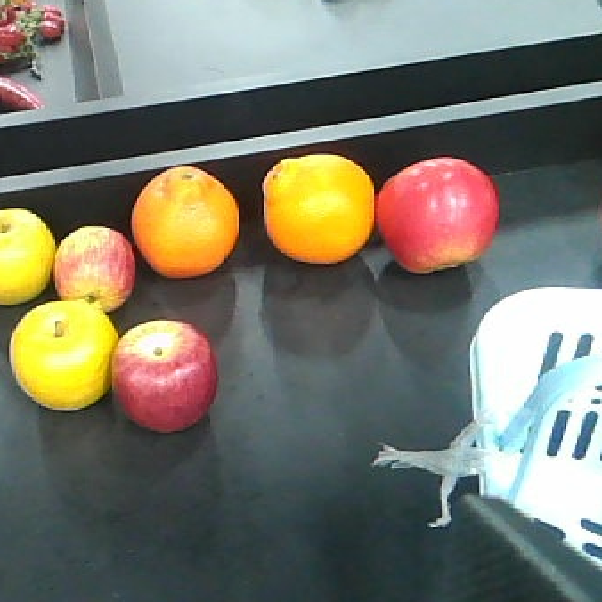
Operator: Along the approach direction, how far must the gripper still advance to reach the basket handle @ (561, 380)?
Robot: Roughly 23.4 centimeters.
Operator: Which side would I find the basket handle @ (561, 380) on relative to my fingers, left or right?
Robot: Right.
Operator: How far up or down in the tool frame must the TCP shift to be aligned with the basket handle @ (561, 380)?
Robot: Down by 8.2 centimeters.
